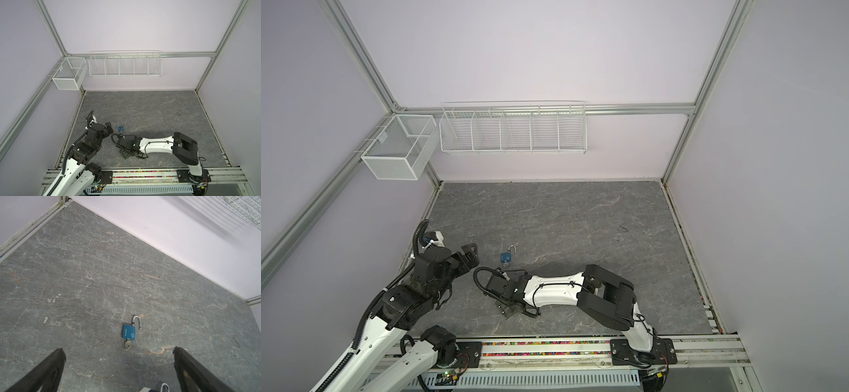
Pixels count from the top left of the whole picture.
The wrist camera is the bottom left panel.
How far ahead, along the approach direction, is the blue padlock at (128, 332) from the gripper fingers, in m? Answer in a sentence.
The approach-axis offset between the TCP and the blue padlock at (128, 332) is 0.168 metres.

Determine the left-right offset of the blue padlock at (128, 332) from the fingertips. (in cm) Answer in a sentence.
Measured left/right from the fingertips, the blue padlock at (128, 332) sits 3.6 centimetres to the right.

